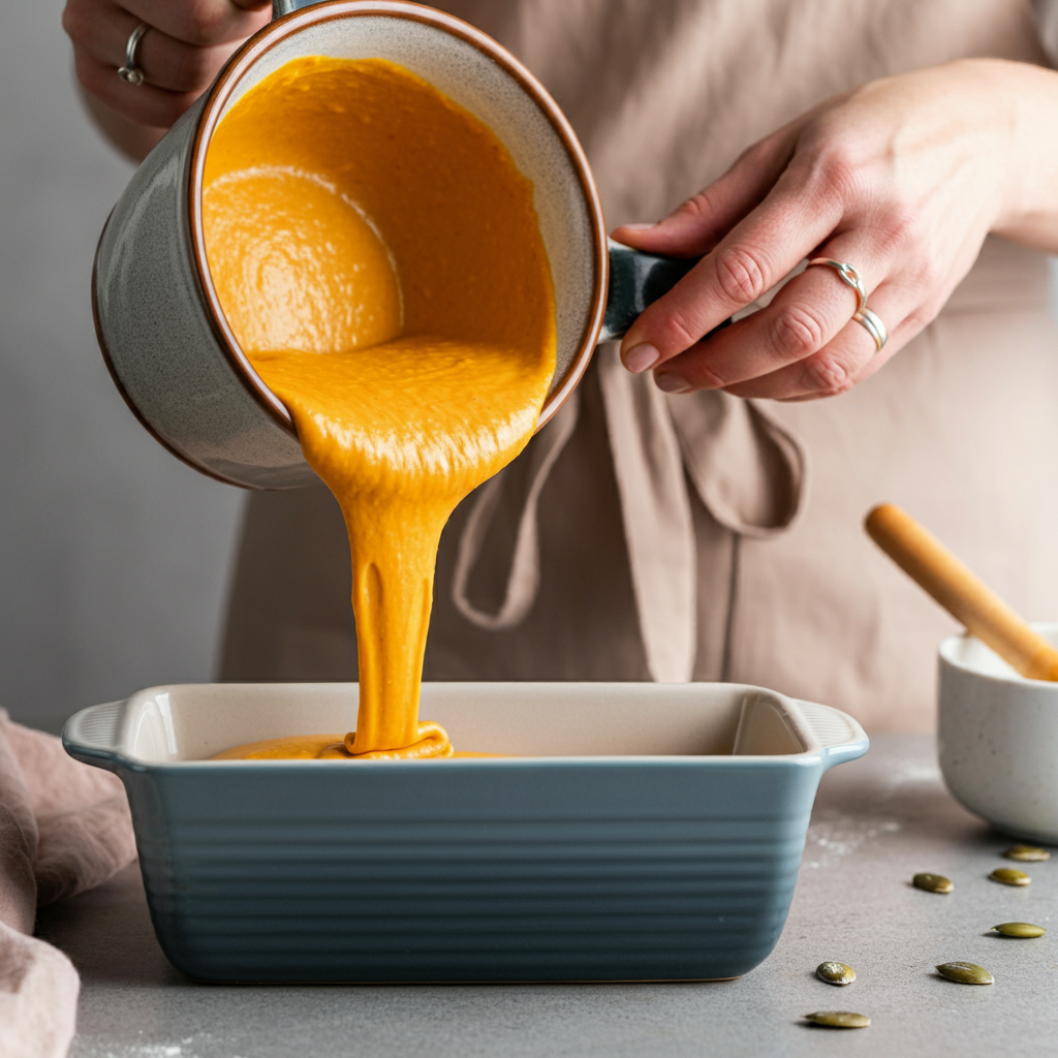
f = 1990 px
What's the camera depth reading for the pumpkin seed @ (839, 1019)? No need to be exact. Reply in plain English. About 24 in.
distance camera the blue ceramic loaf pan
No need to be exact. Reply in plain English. Depth: 24 in.
